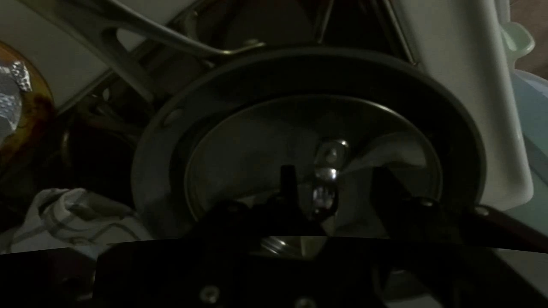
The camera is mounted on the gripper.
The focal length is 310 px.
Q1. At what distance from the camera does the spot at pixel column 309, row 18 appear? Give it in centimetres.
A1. Close to 21.5 cm.

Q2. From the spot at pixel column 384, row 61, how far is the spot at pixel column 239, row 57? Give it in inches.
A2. Best guess: 2.5 in.

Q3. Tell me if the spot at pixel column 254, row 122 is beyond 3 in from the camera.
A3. yes

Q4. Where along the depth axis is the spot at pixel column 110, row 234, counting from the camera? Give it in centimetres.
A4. Approximately 25.6 cm.

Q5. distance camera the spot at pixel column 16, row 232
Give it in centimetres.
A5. Estimated at 21.7 cm.

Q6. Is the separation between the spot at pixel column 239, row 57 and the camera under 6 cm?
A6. no

